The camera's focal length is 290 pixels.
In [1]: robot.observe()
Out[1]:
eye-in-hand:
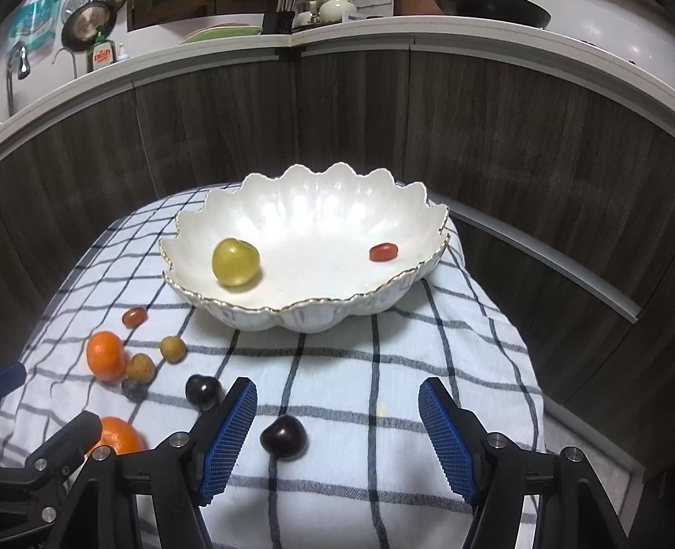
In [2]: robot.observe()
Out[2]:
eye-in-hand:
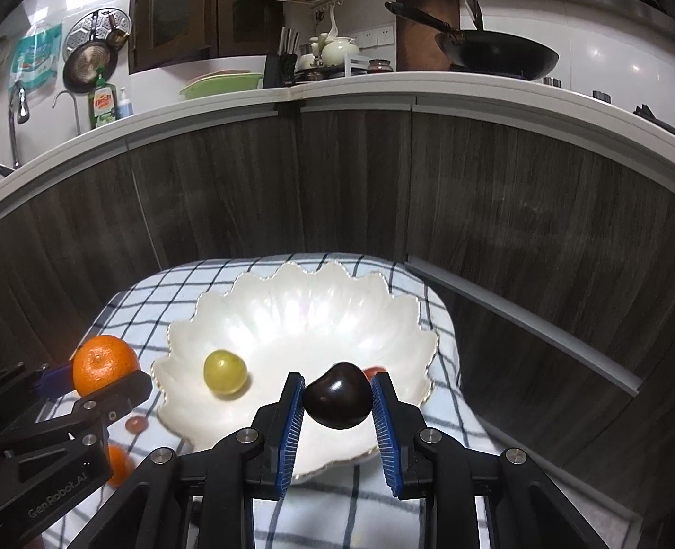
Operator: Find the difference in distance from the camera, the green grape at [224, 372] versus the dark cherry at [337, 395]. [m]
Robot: 0.158
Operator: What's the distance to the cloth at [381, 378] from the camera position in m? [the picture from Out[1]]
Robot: 0.202
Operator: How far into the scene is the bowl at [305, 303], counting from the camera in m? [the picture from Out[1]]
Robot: 0.166
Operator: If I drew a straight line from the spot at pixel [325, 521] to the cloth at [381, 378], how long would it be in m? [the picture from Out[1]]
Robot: 0.110
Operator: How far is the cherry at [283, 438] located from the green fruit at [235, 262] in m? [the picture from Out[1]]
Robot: 0.177
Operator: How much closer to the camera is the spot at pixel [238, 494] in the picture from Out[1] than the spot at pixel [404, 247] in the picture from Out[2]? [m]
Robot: 0.496
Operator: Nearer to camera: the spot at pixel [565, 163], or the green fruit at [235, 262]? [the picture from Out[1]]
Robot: green fruit at [235, 262]
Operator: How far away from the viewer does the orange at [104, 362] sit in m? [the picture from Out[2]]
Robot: 0.115
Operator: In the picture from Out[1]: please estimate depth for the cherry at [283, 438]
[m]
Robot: 0.149
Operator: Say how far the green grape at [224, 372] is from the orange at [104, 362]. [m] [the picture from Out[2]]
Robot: 0.158
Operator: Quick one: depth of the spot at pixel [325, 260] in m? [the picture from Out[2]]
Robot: 0.514
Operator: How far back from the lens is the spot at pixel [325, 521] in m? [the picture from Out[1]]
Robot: 0.120
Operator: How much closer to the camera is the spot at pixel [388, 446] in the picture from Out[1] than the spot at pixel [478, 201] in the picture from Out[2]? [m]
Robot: 0.294
